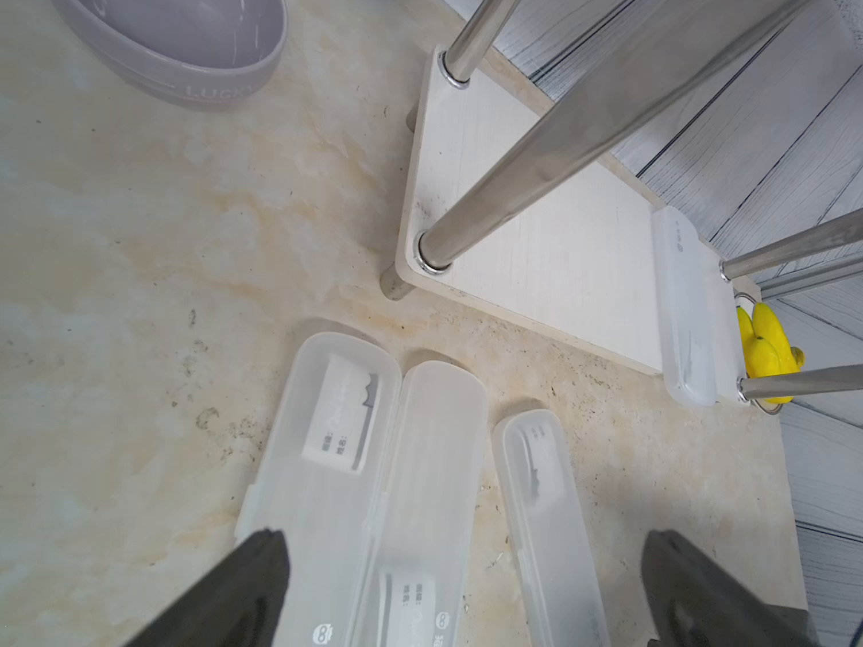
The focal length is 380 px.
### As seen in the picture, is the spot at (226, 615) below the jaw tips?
yes

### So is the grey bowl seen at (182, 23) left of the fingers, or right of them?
left

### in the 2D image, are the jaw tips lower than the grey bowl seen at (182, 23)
yes

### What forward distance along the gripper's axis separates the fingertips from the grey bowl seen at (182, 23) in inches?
9.3 in

